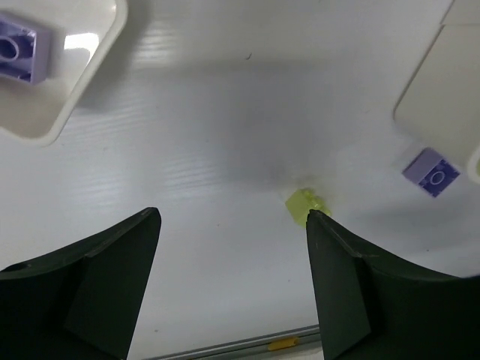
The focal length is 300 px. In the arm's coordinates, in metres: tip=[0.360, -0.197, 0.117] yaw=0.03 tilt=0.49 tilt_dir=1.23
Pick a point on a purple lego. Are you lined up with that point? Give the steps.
Purple lego: pixel (429, 172)
Going straight down, the gripper lands at: (210, 151)
Error right in the picture ≈ 0.190 m
Error up in the picture ≈ -0.022 m
Picture right, in the arm's axes = (cos(yaw), sin(yaw)) = (cos(0.03), sin(0.03)) = (1.000, 0.030)
Picture up, in the arm's axes = (-sin(yaw), cos(yaw)) = (-0.030, 1.000)
Move = error right · picture right + error up · picture up = 0.190 · (1.000, 0.030) + (-0.022) · (-0.030, 1.000) = (0.191, -0.016) m
Target = tip + move = (0.360, -0.197) + (0.191, -0.016) = (0.551, -0.213) m
Distance to move = √(0.191² + (-0.016)²) = 0.192 m
Lined up (within 0.02 m)? 0.192 ≥ 0.02, so no
